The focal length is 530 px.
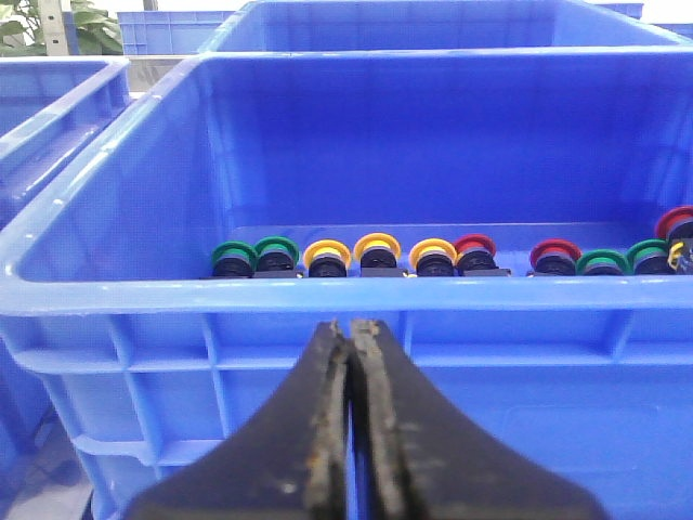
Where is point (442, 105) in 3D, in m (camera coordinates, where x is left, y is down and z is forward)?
(-0.080, -0.109, 0.447)

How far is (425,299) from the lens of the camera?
0.549 ft

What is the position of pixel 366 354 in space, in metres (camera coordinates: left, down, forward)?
(-0.004, 0.023, 0.101)

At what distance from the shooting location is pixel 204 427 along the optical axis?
203mm

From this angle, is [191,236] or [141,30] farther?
[141,30]

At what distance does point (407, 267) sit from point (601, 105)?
21.0cm

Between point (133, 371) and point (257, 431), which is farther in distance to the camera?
point (133, 371)

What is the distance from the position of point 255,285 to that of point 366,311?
0.037 m

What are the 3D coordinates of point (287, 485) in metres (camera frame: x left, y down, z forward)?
(0.007, 0.028, 0.060)

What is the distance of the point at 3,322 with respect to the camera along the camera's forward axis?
0.171 m

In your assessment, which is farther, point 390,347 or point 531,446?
point 531,446

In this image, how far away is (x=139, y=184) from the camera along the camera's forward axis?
0.968 feet

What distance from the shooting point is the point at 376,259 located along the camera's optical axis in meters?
0.415

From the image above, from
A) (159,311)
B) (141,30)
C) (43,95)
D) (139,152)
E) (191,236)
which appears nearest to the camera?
(159,311)

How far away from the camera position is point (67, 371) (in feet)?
0.591

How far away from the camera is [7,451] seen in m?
0.272

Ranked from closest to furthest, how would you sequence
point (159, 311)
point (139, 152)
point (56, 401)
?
point (159, 311)
point (56, 401)
point (139, 152)

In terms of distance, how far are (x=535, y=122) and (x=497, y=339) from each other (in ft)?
1.055

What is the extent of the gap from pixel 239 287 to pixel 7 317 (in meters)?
0.074

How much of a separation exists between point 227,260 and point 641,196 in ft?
1.232

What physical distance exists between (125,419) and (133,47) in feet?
4.674

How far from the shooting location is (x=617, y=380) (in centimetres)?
19.2

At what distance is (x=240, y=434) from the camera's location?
0.073m
